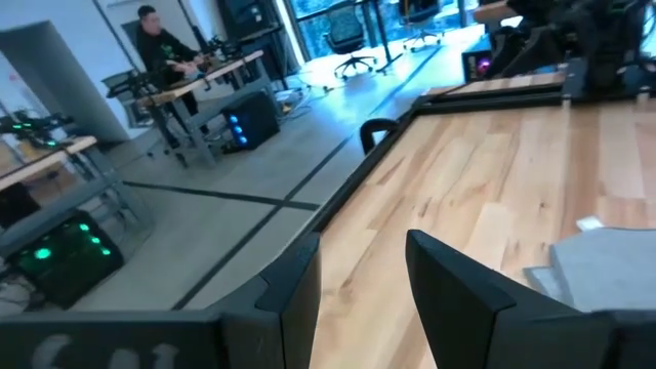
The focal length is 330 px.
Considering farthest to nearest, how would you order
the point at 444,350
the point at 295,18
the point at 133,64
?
1. the point at 295,18
2. the point at 133,64
3. the point at 444,350

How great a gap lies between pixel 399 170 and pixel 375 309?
314 millimetres

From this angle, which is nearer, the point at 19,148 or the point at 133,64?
the point at 19,148

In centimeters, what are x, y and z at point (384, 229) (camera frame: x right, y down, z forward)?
(8.2, 6.3, 50.9)

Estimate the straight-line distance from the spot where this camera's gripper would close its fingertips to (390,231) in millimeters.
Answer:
400

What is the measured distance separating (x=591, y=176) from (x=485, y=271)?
0.508m

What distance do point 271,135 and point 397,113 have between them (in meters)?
1.414

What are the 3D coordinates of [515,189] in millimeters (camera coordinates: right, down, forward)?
(272, 2, 489)

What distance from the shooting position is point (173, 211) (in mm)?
2906

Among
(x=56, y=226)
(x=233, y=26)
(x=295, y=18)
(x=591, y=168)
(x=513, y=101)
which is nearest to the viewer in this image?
(x=591, y=168)

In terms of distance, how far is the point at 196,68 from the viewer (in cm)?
346.3

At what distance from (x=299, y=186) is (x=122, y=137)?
4.560m

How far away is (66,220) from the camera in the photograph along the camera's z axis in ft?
7.146

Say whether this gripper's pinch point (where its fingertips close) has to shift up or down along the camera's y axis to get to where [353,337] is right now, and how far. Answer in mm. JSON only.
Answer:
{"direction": "down", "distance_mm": 148}

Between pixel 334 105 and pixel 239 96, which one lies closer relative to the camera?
pixel 239 96

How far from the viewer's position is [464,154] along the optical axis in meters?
0.614

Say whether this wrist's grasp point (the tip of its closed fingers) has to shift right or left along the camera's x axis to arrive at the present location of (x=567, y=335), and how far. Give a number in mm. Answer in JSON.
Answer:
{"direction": "right", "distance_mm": 20}

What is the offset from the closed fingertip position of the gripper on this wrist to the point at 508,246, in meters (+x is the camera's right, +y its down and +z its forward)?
(0.208, 0.053, 0.296)

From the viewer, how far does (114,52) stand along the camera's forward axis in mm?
5040

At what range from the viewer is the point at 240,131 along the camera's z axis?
11.464ft

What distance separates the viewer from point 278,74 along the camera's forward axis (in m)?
4.738

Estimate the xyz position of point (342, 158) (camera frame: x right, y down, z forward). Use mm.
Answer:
(94, -243, 2740)

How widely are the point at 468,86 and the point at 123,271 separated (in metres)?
2.510

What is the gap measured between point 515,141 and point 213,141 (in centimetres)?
367.3

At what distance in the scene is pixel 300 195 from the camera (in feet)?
8.003

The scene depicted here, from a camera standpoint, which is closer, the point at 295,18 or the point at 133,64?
the point at 133,64

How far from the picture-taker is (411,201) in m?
0.545
